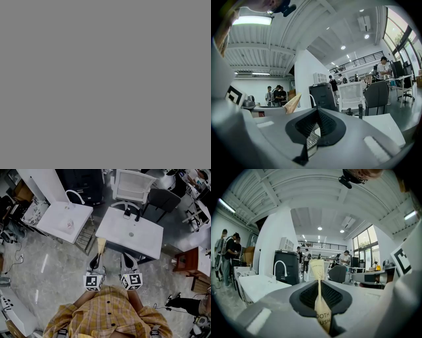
[request] From where this photo was taken, how far away is the surface at (316,227) (metres)? Return JSON.
[reply] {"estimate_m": 5.61}
[request] Depth estimate for the surface at (292,235), please. Measure in metres. Return JSON.
[reply] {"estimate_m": 2.97}
[request] Okay, the surface at (280,268) versus the surface at (357,227): which one's closer to the camera? Return JSON.
[reply] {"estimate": "surface at (280,268)"}
[request] depth from camera for the surface at (291,228)
Measure in metres. Return JSON.
[reply] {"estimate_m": 2.80}
[request] Where along the depth axis is the surface at (351,214), counting from the camera (metres)? Return JSON.
[reply] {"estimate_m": 3.08}
[request] How far would I have to move to get from the surface at (351,214) to the surface at (357,227) in a straight line (metres)? Return JSON.
[reply] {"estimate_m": 1.26}
[request] Can you tell how far the surface at (285,237) is from the camera (metres)? Return JSON.
[reply] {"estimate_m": 2.14}
